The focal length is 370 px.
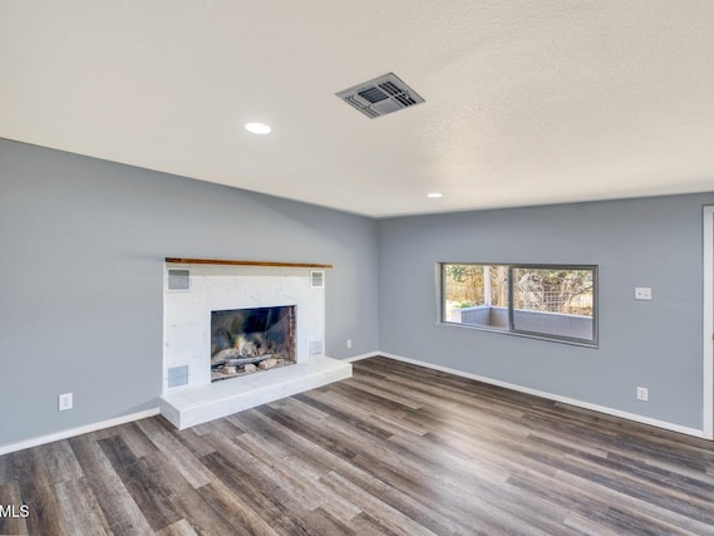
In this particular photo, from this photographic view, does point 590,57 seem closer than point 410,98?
Yes

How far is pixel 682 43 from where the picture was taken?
4.52ft

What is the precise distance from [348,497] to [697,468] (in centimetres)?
271

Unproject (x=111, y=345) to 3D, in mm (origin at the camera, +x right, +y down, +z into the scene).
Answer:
(-2157, 681, 3105)

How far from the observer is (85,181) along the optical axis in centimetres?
296

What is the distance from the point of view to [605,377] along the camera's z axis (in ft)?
12.9

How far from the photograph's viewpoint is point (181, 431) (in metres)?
3.12

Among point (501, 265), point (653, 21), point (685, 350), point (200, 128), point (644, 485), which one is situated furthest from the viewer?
point (501, 265)

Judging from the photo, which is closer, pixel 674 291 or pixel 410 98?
pixel 410 98

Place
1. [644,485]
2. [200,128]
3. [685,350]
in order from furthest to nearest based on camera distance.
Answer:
1. [685,350]
2. [644,485]
3. [200,128]

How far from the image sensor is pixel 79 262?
9.64 ft

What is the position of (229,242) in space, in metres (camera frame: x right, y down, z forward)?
(-1.40, -0.27, 3.94)

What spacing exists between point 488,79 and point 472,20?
1.28 feet

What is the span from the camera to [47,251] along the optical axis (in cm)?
278

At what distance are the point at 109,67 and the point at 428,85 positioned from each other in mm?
1420

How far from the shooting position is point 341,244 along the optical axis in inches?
211

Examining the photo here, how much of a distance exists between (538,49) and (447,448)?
2858mm

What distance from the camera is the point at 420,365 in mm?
5410

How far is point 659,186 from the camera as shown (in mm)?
3301

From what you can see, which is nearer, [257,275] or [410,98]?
[410,98]

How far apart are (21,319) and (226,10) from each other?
2.84 meters

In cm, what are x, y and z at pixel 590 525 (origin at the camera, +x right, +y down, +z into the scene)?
(139, 154, 227)

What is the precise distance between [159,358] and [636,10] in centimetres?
392
